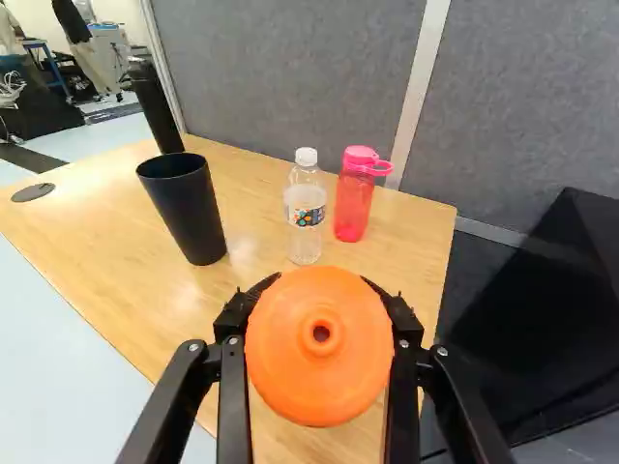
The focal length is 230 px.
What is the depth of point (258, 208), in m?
0.542
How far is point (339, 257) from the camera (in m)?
0.431
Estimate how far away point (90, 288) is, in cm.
36.3
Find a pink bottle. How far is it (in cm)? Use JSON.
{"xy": [362, 164], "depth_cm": 36.3}
